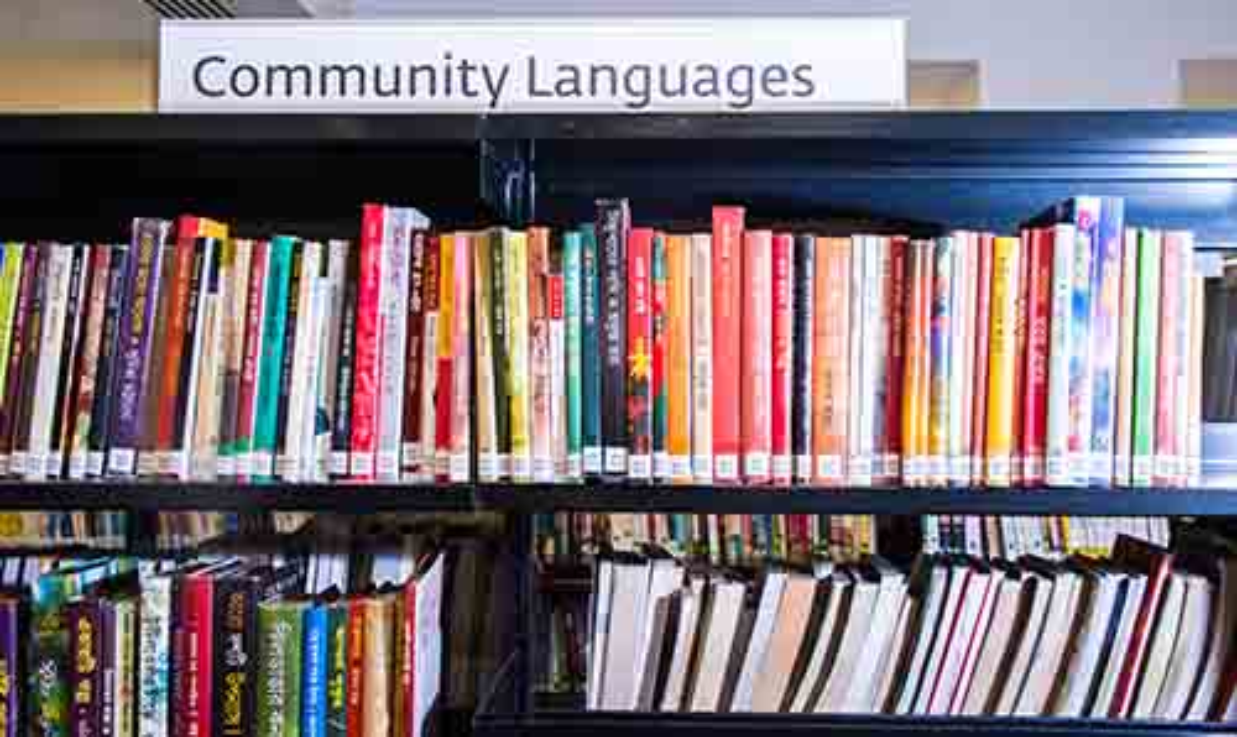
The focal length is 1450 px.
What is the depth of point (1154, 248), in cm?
126.0
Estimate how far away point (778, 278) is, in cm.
127.6
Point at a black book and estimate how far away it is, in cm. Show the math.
Location: (612, 332)
Endpoints: (612, 201), (614, 473)
Size in pixels = √((614 − 612)² + (473 − 201)²) = 272 px
Physical size ≈ 23.9 cm
Depth = focal length × physical size ÷ size in pixels = 1450 × 23.9 ÷ 272 = 127.4 cm
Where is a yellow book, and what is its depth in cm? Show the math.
Location: (1000, 362)
Endpoints: (998, 485), (1005, 238)
Size in pixels = √((1005 − 998)² + (485 − 238)²) = 247 px
Physical size ≈ 21.6 cm
Depth = focal length × physical size ÷ size in pixels = 1450 × 21.6 ÷ 247 = 126.8 cm
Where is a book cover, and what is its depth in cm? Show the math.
Location: (726, 342)
Endpoints: (726, 481), (728, 208)
Size in pixels = √((728 − 726)² + (481 − 208)²) = 273 px
Physical size ≈ 23.9 cm
Depth = focal length × physical size ÷ size in pixels = 1450 × 23.9 ÷ 273 = 126.9 cm
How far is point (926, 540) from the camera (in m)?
1.569
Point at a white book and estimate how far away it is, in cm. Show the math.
Location: (701, 354)
Endpoints: (701, 233), (703, 483)
Size in pixels = √((703 − 701)² + (483 − 233)²) = 250 px
Physical size ≈ 22.0 cm
Depth = focal length × physical size ÷ size in pixels = 1450 × 22.0 ÷ 250 = 127.6 cm
